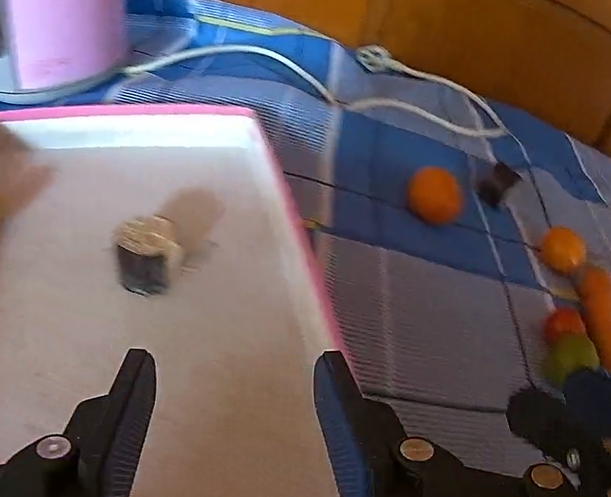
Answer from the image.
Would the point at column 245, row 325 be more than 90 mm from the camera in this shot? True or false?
true
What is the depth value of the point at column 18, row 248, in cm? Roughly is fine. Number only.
20
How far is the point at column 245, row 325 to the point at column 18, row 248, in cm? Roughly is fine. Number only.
13
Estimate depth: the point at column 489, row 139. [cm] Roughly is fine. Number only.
44
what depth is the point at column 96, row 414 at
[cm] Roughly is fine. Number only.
8
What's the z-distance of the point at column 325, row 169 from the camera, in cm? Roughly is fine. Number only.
33
